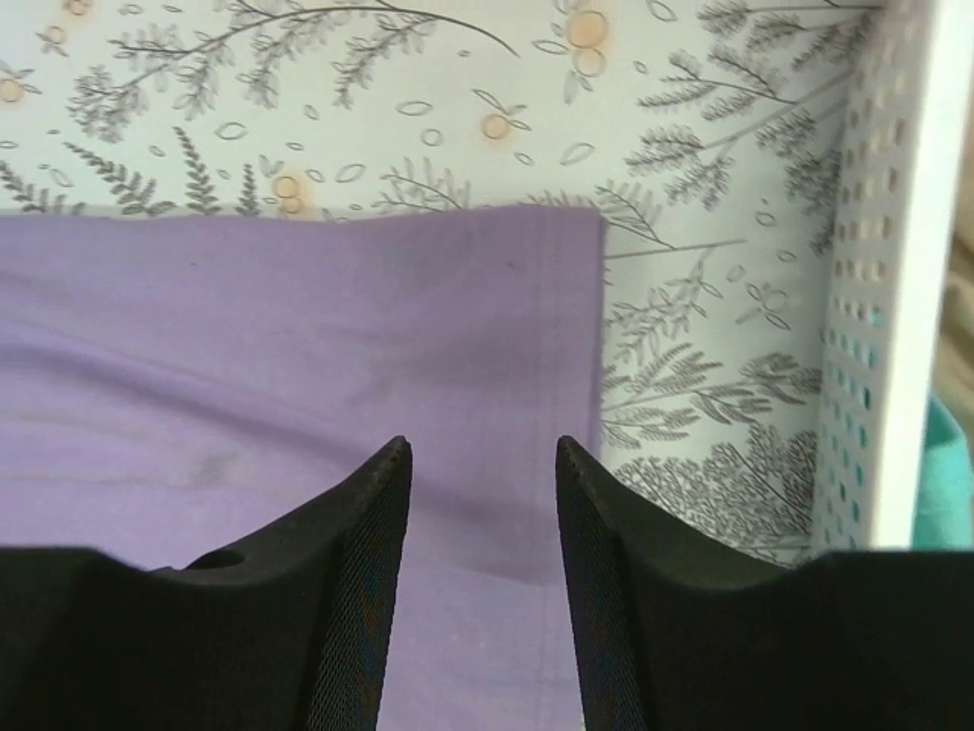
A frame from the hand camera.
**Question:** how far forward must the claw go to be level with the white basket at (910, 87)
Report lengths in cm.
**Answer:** About 5.1 cm along the axis.

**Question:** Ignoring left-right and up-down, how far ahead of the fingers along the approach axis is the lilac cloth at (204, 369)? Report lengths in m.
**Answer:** 0.070 m in the pointing direction.

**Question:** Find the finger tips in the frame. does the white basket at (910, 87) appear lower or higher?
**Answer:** The white basket at (910, 87) is higher in the frame.

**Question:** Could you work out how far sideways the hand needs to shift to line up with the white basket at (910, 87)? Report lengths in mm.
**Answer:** About 94 mm to the right, I think.

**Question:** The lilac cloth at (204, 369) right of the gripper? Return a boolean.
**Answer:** false

